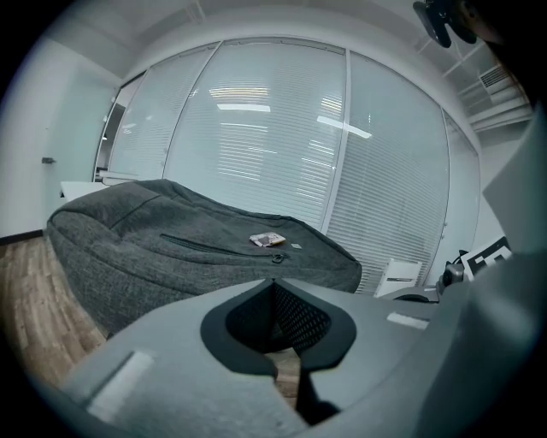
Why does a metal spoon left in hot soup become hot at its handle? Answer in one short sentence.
Metal conducts heat well, so heat travels from the soup up to the handle.
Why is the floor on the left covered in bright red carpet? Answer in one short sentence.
The floor there isn't red carpet; it has a brown wood look.
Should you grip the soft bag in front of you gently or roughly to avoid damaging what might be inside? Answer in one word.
Gently
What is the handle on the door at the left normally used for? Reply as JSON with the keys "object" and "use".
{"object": "door handle", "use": "opening and closing the door"}
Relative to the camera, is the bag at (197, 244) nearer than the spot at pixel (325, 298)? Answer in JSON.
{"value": false}
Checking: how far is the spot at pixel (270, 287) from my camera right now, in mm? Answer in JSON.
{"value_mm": 93}
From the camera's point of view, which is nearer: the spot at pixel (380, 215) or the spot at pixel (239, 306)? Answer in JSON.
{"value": "spot at pixel (239, 306)"}
